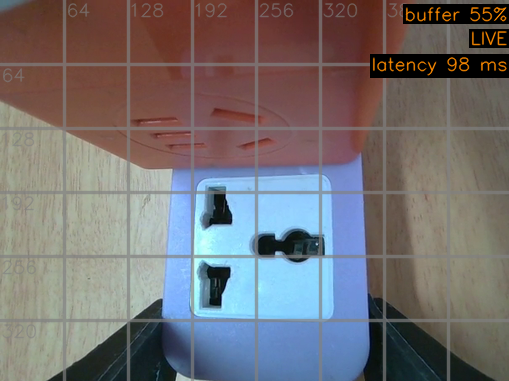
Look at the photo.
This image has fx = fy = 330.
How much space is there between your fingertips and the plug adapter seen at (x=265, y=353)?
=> 2.1cm
